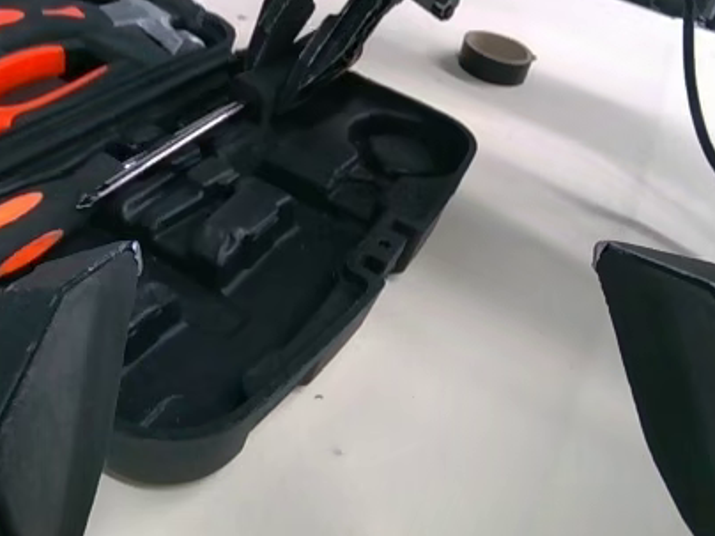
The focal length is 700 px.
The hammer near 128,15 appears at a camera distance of 36.3 centimeters.
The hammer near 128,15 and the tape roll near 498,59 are 23.6 centimeters apart.
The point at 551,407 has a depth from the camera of 25.9 centimeters.
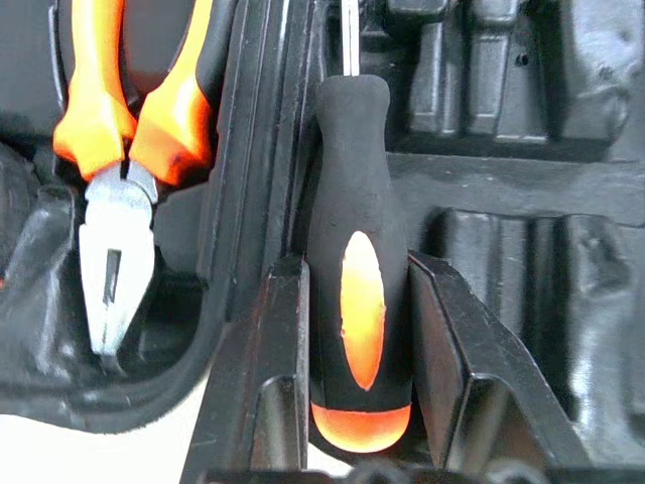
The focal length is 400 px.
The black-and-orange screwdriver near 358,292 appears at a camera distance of 7.8 centimeters.
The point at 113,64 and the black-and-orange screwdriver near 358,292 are 9.4 centimeters apart.
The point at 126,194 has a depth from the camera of 10.6 centimeters.
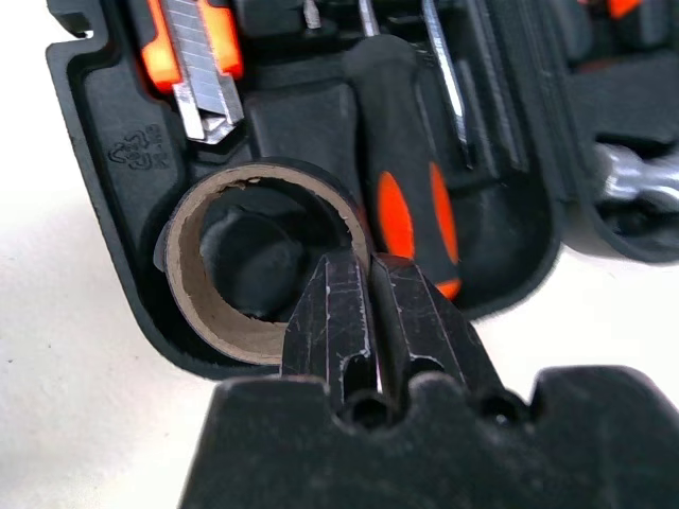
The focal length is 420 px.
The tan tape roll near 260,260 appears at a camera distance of 13.0 centimeters.
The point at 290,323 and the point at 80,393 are 9.8 centimeters apart.
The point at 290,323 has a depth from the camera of 7.8 centimeters.
